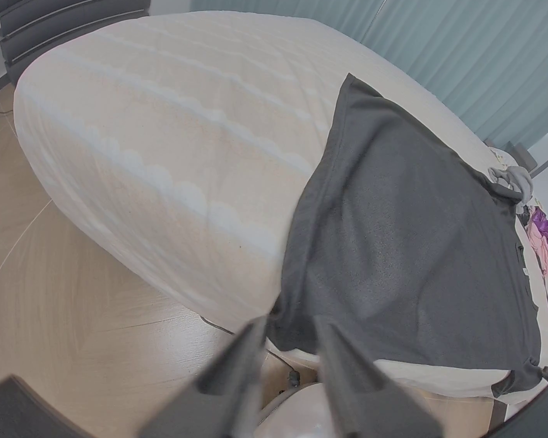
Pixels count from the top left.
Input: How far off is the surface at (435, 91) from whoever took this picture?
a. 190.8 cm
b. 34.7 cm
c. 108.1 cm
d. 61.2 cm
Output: c
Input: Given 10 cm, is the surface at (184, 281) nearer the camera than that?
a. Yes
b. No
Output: b
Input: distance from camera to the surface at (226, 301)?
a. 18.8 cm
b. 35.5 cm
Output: a
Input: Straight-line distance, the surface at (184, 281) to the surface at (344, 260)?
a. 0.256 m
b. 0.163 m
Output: b
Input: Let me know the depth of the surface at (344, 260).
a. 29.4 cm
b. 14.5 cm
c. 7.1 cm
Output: b
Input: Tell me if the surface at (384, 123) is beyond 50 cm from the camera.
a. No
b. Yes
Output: a
